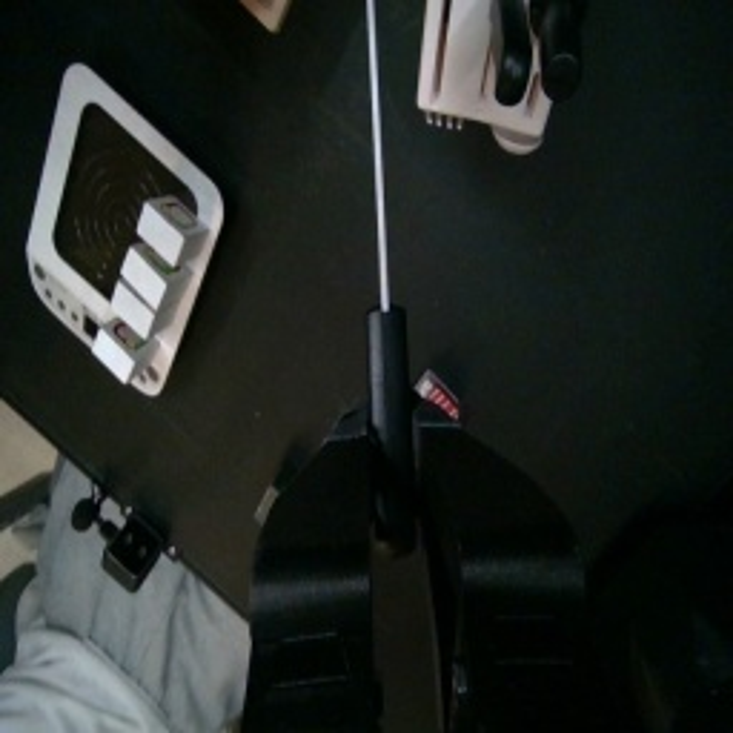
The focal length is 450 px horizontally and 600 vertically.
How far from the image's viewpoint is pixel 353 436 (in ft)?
0.364

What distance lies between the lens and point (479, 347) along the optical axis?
380mm

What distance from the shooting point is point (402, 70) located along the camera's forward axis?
13.27 inches

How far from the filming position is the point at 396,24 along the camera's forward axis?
33.0 centimetres

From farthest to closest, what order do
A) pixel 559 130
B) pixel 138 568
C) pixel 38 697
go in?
1. pixel 38 697
2. pixel 138 568
3. pixel 559 130

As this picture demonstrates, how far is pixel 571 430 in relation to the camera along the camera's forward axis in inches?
15.09

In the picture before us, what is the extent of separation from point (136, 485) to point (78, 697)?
364 mm

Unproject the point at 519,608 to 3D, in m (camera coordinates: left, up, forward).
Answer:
(-0.024, -0.029, 0.071)

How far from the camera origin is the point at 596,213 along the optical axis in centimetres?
33.7

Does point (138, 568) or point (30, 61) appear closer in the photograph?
point (30, 61)

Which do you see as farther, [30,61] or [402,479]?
[30,61]

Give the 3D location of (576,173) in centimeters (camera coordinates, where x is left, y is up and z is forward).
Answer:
(-15.5, 10.7, 33.3)

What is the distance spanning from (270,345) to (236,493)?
13.4 cm

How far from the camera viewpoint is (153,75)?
0.374 meters

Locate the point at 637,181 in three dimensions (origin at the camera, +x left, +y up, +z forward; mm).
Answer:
(-197, 100, 326)

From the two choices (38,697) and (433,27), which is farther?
(38,697)

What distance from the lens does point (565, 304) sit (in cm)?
35.8

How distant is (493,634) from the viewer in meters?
0.071

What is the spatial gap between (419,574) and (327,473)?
15.19 inches

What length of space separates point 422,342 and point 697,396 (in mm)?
222

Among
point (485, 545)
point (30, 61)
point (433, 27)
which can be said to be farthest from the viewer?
point (30, 61)

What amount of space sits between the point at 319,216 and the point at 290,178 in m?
0.033

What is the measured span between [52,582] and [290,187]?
0.651 metres
